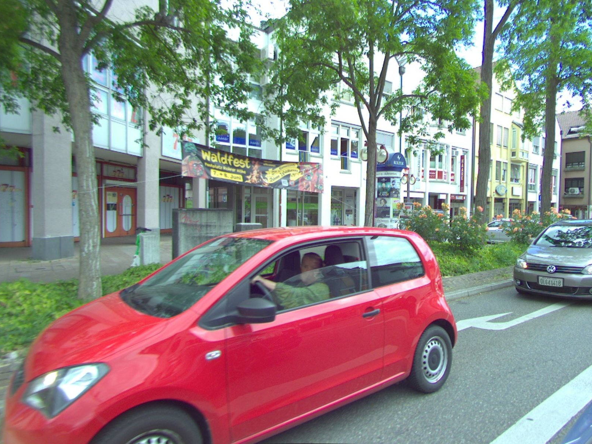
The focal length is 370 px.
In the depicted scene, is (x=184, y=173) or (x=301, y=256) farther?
(x=184, y=173)

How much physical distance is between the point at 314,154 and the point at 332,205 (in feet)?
18.3

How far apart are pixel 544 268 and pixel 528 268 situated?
0.28 metres

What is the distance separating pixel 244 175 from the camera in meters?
6.78

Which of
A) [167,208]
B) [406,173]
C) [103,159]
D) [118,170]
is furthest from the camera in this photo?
[406,173]

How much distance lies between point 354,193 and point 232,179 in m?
21.1

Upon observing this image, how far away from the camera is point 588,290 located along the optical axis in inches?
245

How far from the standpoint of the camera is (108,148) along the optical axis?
40.6 feet

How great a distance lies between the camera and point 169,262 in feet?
11.0

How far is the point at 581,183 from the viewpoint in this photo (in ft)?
151

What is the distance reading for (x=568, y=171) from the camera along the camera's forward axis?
153ft

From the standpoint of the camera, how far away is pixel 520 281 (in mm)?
7057

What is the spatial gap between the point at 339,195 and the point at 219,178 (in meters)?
20.4

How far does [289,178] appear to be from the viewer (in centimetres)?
729

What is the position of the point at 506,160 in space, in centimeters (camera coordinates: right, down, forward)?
(2092, -589, 3563)

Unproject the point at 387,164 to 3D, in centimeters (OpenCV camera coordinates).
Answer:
(387, -234, 1543)

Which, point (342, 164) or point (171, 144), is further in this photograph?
point (342, 164)

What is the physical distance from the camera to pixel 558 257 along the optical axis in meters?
6.63

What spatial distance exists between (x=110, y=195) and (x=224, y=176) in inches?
483

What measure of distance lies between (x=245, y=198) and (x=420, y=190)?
13.3 m

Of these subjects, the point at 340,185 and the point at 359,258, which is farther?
the point at 340,185

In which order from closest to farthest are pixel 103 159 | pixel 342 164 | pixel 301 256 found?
1. pixel 301 256
2. pixel 103 159
3. pixel 342 164

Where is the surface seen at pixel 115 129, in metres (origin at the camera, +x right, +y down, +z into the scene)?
(-6.12, -3.04, 12.74)
